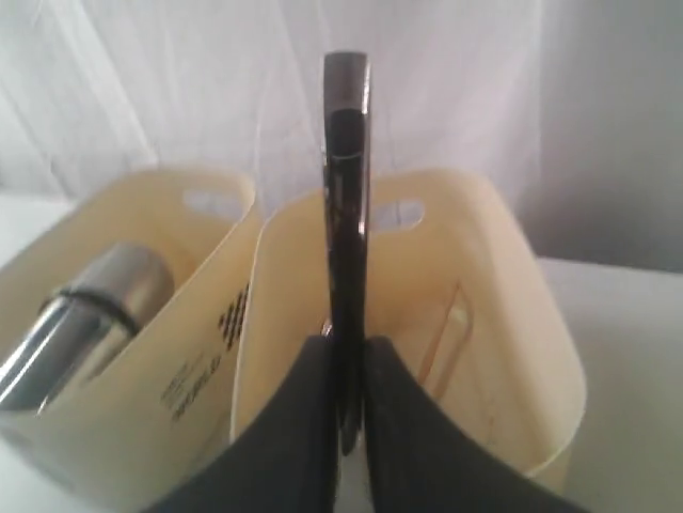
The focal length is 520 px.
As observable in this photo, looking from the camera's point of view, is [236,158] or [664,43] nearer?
[664,43]

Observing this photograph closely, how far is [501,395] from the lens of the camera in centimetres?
40.2

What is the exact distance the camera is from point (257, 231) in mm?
432

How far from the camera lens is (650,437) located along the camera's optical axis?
383mm

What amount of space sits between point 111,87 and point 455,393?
57.0 centimetres

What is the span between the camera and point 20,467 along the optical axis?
1.508ft

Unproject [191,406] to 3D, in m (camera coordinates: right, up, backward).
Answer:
(-0.116, -0.135, -0.413)

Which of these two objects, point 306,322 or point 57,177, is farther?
point 57,177

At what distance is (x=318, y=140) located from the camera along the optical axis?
608mm

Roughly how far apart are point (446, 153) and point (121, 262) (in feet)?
1.087

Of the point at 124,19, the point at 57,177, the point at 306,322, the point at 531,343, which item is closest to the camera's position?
the point at 531,343

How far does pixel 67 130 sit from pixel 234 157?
11.47 inches

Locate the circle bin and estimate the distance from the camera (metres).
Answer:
[159, 385], 0.374 metres

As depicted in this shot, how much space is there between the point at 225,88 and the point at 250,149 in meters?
0.080

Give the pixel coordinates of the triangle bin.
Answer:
[519,322]

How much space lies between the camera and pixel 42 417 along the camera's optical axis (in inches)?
12.53

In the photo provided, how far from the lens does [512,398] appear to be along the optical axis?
390 millimetres

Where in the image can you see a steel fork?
[347,192]

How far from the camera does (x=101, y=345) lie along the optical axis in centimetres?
37.7

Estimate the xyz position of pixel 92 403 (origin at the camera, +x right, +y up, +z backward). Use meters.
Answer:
(-0.154, -0.105, -0.330)

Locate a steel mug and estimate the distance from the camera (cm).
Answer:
[81,326], 38.0 cm
